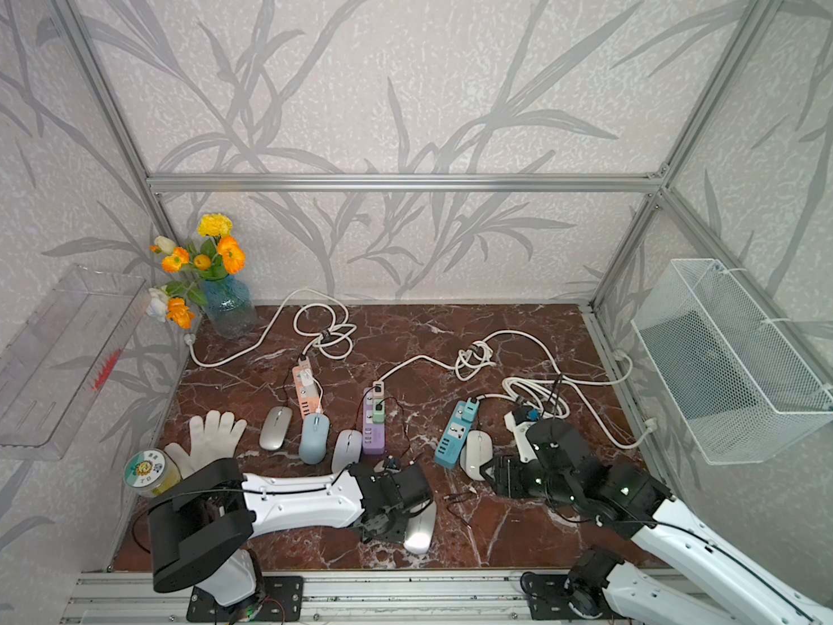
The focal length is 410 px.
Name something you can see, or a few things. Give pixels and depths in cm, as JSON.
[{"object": "blue glass vase", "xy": [230, 308], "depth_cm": 107.6}, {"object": "orange yellow artificial flowers", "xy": [217, 255], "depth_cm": 80.8}]
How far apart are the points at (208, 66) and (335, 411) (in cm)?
76.0
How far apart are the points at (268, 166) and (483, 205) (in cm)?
52.6
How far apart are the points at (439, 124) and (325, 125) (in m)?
0.244
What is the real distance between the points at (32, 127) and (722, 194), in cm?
126.0
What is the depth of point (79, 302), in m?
0.783
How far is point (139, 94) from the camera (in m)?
0.830
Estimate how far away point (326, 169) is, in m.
0.959
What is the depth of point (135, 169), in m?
0.909
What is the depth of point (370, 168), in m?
0.960
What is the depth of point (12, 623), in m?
0.646
